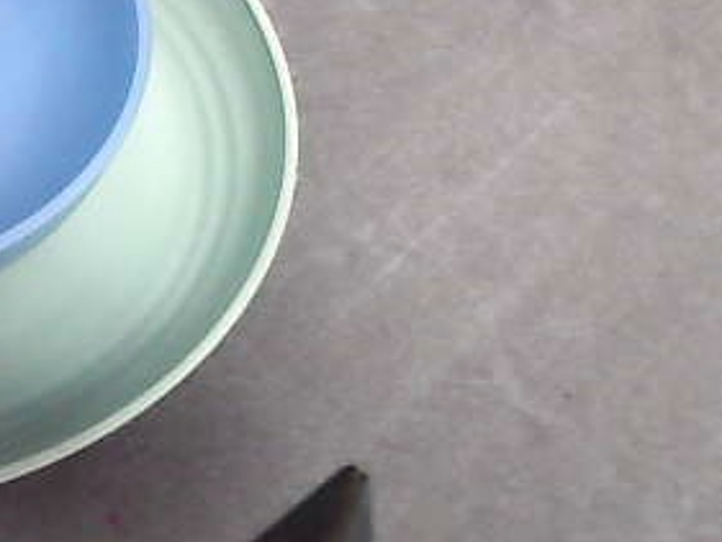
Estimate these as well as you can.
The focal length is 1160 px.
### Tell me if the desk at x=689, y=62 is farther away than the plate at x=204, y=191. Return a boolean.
True

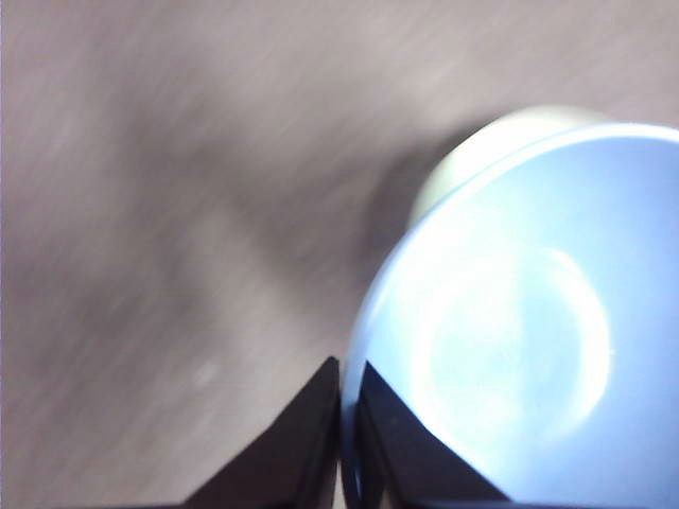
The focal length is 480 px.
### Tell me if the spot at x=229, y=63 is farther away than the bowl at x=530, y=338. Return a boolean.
True

